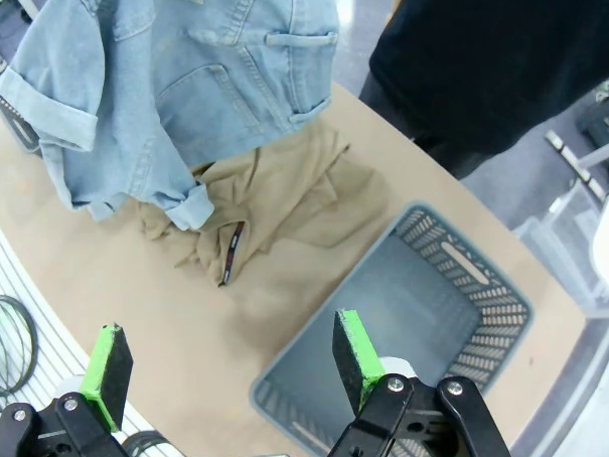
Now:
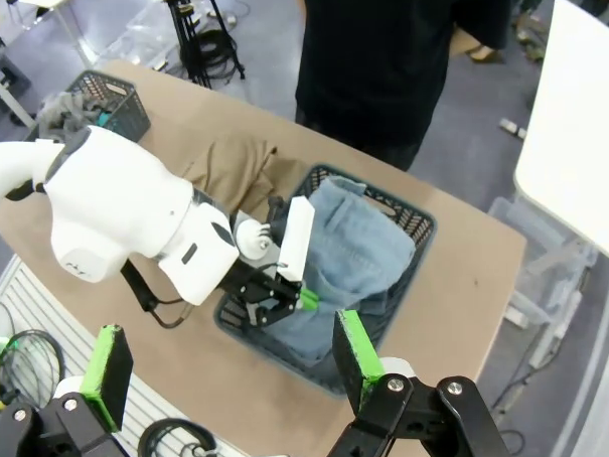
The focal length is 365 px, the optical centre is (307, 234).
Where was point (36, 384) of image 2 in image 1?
[4, 357]
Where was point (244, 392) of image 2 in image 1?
[244, 435]
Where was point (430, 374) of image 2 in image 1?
out of view
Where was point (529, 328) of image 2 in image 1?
hidden
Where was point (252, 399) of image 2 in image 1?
[253, 446]
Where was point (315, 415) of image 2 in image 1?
out of view
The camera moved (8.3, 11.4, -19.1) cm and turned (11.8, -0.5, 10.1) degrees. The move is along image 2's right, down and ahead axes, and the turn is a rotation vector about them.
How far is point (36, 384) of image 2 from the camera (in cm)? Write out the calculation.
Same point in image 1: (4, 357)
Lens distortion: too large to triangulate
Estimated depth ≈ 67.3 cm
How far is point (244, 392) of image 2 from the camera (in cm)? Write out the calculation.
Same point in image 1: (244, 435)
Lens distortion: too large to triangulate
Estimated depth ≈ 58.3 cm
